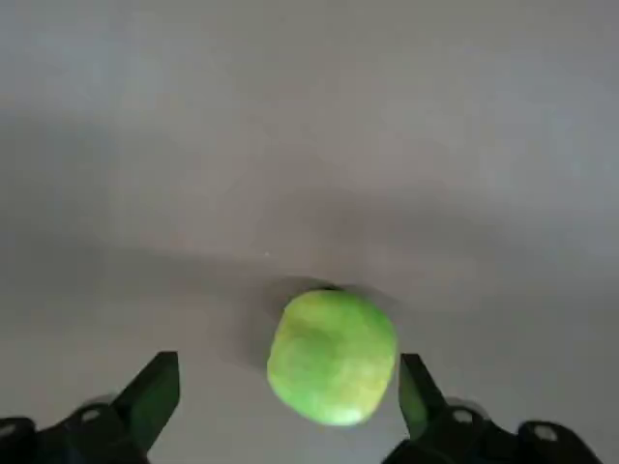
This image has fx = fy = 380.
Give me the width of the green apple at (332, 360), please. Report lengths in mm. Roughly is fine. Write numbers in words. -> seventy millimetres
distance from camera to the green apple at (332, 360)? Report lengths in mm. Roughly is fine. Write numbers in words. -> two hundred four millimetres
